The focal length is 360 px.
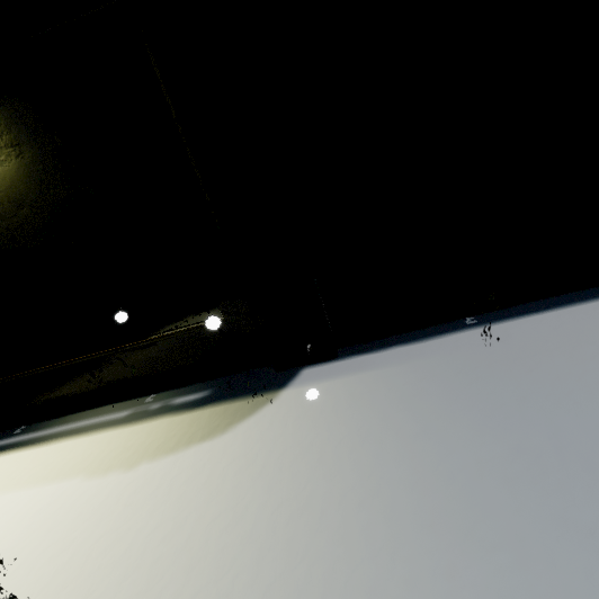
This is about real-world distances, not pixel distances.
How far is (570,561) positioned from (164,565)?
3136mm

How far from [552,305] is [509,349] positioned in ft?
3.84

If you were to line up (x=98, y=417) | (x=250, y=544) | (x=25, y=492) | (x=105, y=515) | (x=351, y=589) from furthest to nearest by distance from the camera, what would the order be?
(x=98, y=417)
(x=25, y=492)
(x=105, y=515)
(x=250, y=544)
(x=351, y=589)

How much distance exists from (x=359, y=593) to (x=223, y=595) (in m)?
1.08

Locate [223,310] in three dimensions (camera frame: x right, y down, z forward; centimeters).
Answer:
(-113, 17, 534)

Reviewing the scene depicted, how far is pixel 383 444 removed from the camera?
12.0 feet

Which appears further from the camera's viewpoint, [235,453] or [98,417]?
[98,417]

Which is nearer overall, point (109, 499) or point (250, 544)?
point (250, 544)

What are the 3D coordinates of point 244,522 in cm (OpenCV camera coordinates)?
(-50, 207, 334)

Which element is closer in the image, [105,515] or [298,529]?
[298,529]

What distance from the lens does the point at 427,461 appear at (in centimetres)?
335

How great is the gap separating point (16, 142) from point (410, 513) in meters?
6.02

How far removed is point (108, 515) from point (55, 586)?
0.68 metres

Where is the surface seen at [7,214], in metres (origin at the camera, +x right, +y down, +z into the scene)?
(-3.97, -1.15, 4.89)

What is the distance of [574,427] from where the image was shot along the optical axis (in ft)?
10.5

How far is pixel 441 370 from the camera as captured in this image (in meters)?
4.37

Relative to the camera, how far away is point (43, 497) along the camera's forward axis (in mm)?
4519

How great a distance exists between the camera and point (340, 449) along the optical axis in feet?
12.4

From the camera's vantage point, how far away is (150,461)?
451 cm

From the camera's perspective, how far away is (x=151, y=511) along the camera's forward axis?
3791mm

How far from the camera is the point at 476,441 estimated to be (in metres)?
3.37

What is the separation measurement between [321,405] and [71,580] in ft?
9.58

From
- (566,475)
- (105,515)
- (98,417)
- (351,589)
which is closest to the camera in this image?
(351,589)
